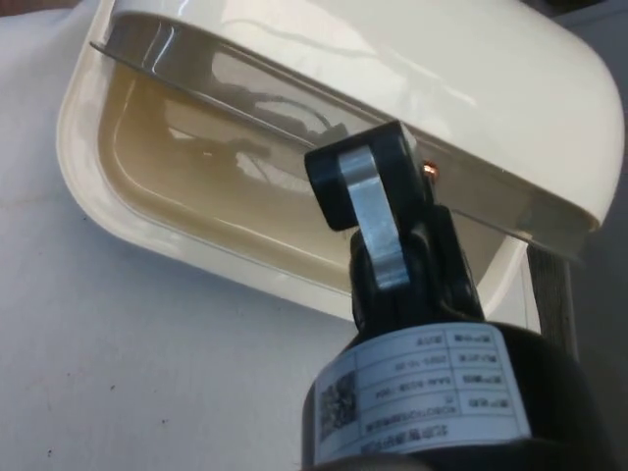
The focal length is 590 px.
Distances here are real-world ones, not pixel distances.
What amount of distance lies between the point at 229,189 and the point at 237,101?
22.5cm

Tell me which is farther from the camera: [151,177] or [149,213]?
[151,177]

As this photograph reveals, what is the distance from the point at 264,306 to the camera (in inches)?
22.54

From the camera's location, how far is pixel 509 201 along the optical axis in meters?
0.347

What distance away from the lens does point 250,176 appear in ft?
1.780

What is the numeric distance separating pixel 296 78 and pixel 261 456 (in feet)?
1.388

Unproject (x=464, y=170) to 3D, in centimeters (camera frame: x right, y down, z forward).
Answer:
(8.2, -4.2, 32.9)

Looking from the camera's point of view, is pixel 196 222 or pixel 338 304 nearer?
pixel 338 304

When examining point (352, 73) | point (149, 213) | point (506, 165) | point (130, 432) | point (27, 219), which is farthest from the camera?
point (130, 432)

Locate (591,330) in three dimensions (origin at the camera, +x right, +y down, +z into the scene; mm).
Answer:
(714, 218, 1561)

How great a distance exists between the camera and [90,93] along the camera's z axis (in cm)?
37.4

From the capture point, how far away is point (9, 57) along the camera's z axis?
0.488 metres

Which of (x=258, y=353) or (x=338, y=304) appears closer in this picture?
(x=338, y=304)

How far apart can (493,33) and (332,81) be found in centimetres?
9.4

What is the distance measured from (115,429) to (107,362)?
0.210 feet

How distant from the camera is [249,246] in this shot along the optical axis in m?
0.516

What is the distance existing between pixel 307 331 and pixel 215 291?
9.9cm

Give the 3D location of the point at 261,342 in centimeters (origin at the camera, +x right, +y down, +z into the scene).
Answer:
(-5.3, 9.4, 57.7)

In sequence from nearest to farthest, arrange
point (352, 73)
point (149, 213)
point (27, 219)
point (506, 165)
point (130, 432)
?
point (352, 73), point (506, 165), point (149, 213), point (27, 219), point (130, 432)

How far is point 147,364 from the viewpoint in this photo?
1.811 feet

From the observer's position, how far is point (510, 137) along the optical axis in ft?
1.033

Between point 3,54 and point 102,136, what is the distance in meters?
0.164

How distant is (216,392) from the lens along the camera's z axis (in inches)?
22.52
